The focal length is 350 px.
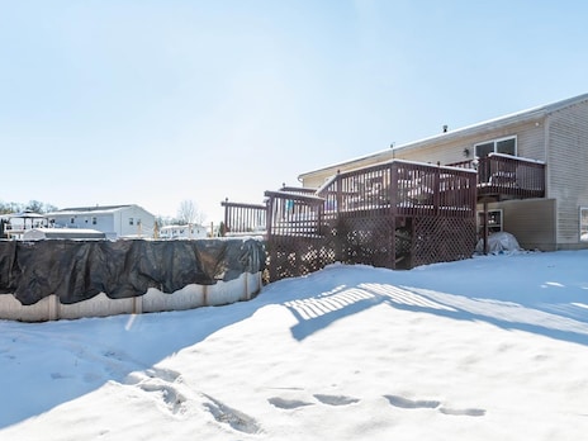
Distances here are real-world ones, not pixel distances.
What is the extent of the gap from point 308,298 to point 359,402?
133 inches

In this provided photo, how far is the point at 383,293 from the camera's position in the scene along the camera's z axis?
5.48m

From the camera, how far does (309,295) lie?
232 inches

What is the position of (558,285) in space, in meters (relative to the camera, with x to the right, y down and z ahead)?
(4.19, 1.05, 5.73)

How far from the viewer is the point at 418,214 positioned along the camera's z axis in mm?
8065

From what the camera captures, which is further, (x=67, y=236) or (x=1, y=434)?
(x=67, y=236)

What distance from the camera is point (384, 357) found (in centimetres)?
310

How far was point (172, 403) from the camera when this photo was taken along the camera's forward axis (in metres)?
2.49

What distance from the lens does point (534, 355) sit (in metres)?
2.97

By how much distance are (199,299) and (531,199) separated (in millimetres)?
11633

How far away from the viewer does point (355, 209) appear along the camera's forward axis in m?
8.54

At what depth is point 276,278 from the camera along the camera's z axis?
26.3 ft

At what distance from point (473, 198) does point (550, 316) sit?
18.6 feet

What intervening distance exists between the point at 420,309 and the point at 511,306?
116 cm

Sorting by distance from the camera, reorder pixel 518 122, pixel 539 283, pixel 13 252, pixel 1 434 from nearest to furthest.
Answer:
pixel 1 434
pixel 13 252
pixel 539 283
pixel 518 122

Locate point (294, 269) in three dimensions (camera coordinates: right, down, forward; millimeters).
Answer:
(5, 1168, 8217)

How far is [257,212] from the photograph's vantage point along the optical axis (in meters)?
11.6

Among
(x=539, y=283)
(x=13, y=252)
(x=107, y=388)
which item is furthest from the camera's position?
(x=539, y=283)

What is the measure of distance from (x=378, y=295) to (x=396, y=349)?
2062 mm

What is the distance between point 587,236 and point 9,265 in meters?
17.0

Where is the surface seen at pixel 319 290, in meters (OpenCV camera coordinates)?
(0.46, 1.26, 6.18)

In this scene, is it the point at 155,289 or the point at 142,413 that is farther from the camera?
the point at 155,289

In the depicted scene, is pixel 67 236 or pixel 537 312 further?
pixel 67 236
